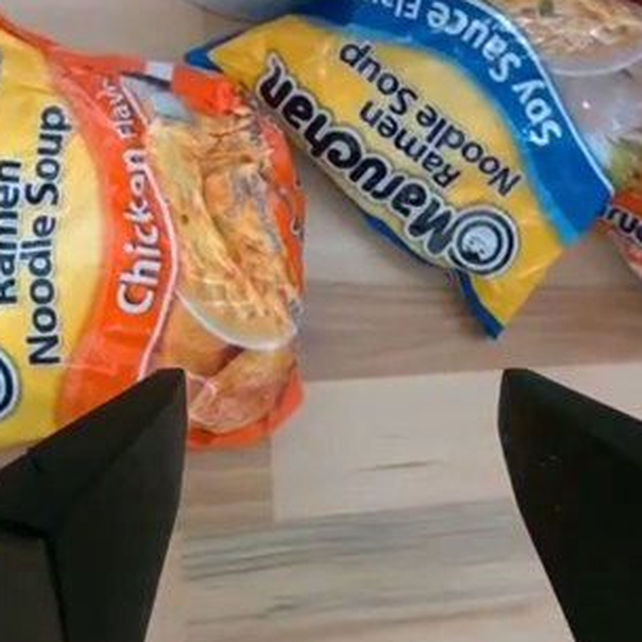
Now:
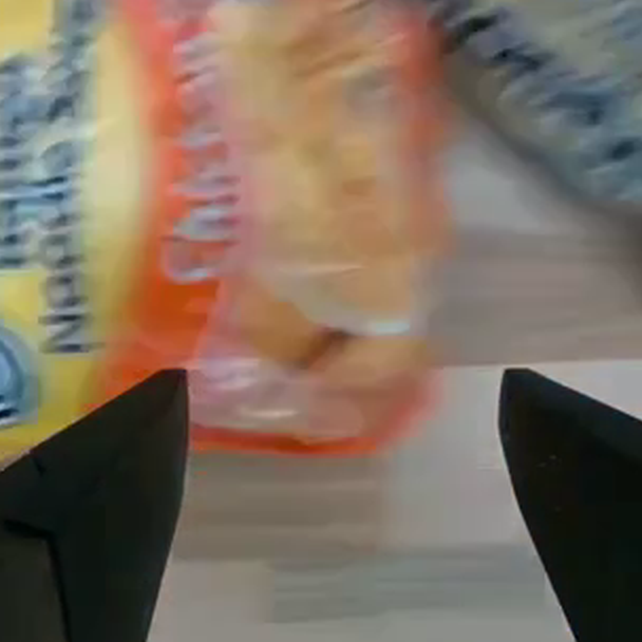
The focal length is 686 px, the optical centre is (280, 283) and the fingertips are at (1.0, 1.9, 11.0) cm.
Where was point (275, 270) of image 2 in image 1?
[195, 304]
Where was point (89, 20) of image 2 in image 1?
[65, 133]
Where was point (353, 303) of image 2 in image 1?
[249, 327]
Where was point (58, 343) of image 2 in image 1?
[36, 357]
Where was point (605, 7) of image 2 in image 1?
[412, 133]
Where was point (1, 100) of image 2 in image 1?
[3, 185]
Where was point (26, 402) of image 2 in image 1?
[12, 403]
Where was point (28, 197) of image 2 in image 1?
[21, 253]
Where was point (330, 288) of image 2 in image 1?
[233, 317]
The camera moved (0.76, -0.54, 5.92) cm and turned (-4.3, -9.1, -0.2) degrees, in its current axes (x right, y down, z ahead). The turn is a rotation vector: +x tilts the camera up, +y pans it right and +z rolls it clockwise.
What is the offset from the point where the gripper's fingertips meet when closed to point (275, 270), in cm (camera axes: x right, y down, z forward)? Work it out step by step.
In image 1: (195, 304)
Lens distortion: small
With the camera's turn undone = (195, 304) rotated by (4.3, 9.1, 0.2) degrees = (304, 252)
Parallax in x = 304 − 275 = 29 px
Pixels from centre = 304 − 280 = 24 px
Depth = (focal length × move right − pixels from centre × move ahead) / parallax = (686 × 0.76 − 24 × 5.92) / 29 = (521.36 − 142.08) / 29 = 379.28 / 29 = 13.1 cm
Right of the camera = (x − centre x) × depth / focal length = (275 − 280) × 13.1 / 686 = -0.1 cm
Down from the camera = (y − centre y) × depth / focal length = (270 − 283) × 13.1 / 686 = -0.2 cm
Offset = (right, down, depth) − fingertips = (-0.1, -0.2, 13.1) − (1.0, 1.9, 11.0) = (-1.1, -2.1, 2.1) cm
If I closed now, would that point be between the fingertips? no
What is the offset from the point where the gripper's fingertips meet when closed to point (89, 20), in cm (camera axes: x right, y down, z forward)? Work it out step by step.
In image 1: (65, 133)
Lens distortion: small
With the camera's turn undone = (65, 133) rotated by (4.3, 9.1, 0.2) degrees = (178, 84)
Parallax in x = 178 − 89 = 89 px
Pixels from centre = 178 − 280 = -102 px
Depth = (focal length × move right − pixels from centre × move ahead) / parallax = (686 × 0.76 − (-102) × 5.92) / 89 = (521.36 − (-603.84)) / 89 = 1125.2 / 89 = 12.6 cm
Right of the camera = (x − centre x) × depth / focal length = (89 − 280) × 12.6 / 686 = -3.5 cm
Down from the camera = (y − centre y) × depth / focal length = (20 − 283) × 12.6 / 686 = -4.8 cm
Offset = (right, down, depth) − fingertips = (-3.5, -4.8, 12.6) − (1.0, 1.9, 11.0) = (-4.5, -6.7, 1.6) cm
If I closed now, would that point be between the fingertips? no
